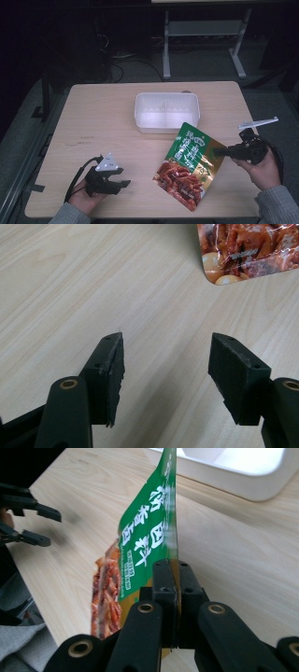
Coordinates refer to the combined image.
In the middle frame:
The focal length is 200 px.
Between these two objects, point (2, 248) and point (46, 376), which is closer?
point (46, 376)

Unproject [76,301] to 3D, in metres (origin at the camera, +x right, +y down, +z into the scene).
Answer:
(-0.057, -0.026, 0.156)

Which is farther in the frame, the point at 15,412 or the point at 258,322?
the point at 258,322

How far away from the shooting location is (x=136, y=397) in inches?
5.10

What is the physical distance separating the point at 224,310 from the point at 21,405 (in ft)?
0.514

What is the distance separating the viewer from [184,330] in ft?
0.493

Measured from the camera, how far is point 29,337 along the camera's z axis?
0.468 feet

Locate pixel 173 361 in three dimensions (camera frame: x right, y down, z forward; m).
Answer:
(0.016, 0.018, 0.140)

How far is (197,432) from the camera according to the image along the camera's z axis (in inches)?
4.82

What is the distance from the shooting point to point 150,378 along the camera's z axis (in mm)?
135

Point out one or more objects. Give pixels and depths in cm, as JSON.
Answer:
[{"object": "bag", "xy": [269, 247], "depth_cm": 17.0}]

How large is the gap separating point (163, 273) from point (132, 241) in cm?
4.5

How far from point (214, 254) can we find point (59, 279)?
0.426 feet

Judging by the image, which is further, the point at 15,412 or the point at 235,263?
the point at 235,263

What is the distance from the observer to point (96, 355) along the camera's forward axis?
7.9 cm

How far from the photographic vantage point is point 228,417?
0.127 m

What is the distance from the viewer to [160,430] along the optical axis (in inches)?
4.81

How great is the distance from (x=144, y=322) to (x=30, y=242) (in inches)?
5.12
